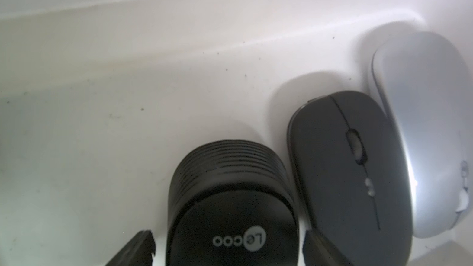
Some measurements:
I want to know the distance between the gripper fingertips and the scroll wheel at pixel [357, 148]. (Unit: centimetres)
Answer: 7.3 centimetres
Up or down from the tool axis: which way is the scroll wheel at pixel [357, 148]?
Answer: up
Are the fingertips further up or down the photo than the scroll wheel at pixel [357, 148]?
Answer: down
